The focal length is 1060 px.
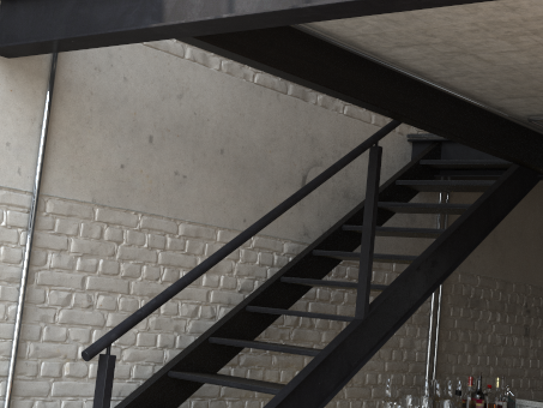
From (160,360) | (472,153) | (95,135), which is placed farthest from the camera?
(472,153)

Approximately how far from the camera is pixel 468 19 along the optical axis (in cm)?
393

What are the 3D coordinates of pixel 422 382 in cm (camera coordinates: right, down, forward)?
(93, 109, 659)

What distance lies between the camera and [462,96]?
510 centimetres

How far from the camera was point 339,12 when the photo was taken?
3.23m

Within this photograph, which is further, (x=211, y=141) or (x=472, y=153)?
(x=472, y=153)

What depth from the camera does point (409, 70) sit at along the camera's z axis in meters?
4.75

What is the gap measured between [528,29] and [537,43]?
21 centimetres

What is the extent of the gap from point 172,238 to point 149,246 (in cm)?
16

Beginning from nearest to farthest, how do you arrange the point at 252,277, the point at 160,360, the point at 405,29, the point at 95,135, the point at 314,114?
the point at 405,29 < the point at 95,135 < the point at 160,360 < the point at 252,277 < the point at 314,114

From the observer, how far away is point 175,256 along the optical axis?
5.18 meters

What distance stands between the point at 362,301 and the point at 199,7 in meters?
1.76

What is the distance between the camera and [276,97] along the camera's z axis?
5.74 meters

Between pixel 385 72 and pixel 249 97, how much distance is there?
3.51 feet

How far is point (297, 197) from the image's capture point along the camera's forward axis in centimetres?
441

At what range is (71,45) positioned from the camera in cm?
403

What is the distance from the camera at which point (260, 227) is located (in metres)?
4.23

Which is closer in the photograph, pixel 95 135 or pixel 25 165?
pixel 25 165

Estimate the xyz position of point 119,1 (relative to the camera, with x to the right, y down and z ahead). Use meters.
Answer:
(-0.56, -0.74, 3.87)

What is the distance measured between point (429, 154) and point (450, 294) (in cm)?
114

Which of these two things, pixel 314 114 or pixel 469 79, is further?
pixel 314 114

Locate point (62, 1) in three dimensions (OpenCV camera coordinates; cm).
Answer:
(-81, -79, 408)

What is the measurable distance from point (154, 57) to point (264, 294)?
1.31 meters
